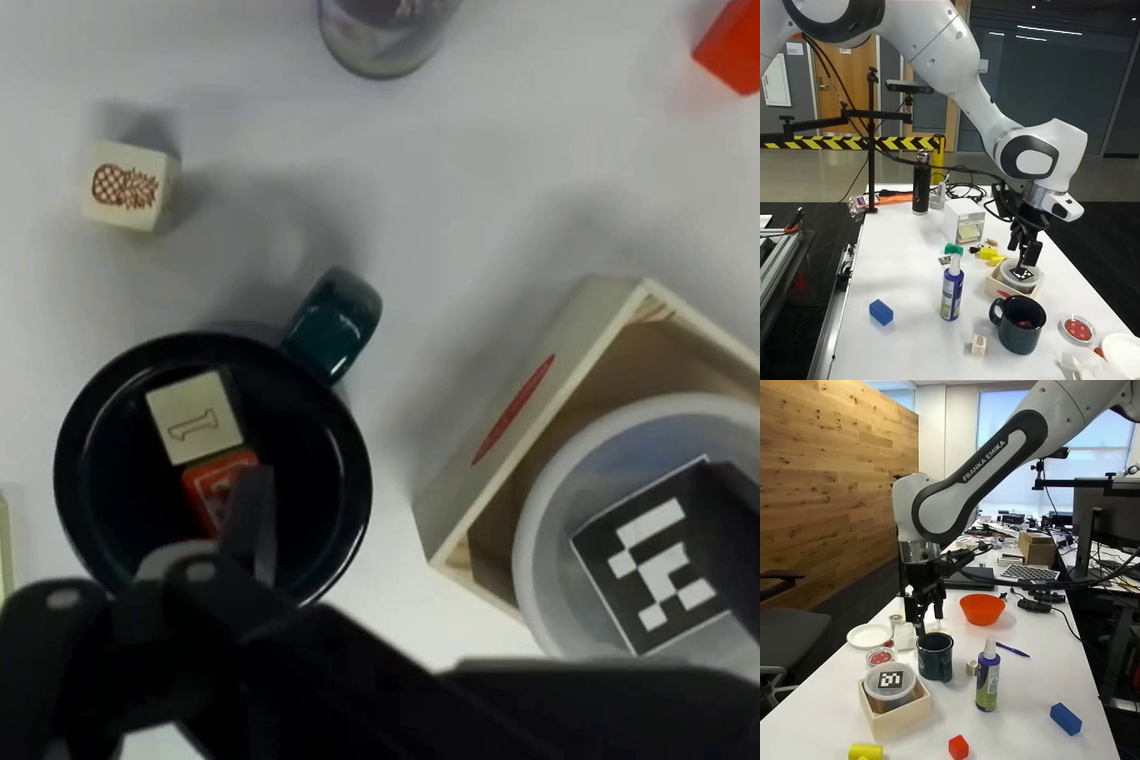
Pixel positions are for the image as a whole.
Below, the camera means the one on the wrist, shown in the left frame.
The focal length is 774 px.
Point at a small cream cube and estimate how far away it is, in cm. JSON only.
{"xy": [130, 187], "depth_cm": 29.1}
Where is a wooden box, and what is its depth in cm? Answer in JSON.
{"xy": [502, 464], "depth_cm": 28.0}
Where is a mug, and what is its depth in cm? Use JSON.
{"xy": [344, 464], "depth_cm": 26.0}
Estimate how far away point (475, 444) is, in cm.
32.6
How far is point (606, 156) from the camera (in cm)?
32.2
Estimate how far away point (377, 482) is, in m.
0.348
